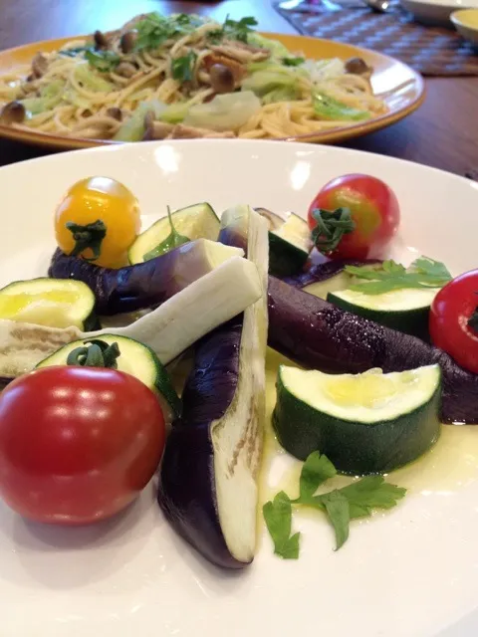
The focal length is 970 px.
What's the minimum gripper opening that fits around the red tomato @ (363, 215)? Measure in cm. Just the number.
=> 3.0
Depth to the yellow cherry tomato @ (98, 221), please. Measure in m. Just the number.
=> 0.295
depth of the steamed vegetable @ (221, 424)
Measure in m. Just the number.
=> 0.234
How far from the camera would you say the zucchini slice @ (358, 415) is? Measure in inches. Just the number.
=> 9.6
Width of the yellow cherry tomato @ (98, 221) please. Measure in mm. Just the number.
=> 27
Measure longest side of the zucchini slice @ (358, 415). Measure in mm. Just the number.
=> 42
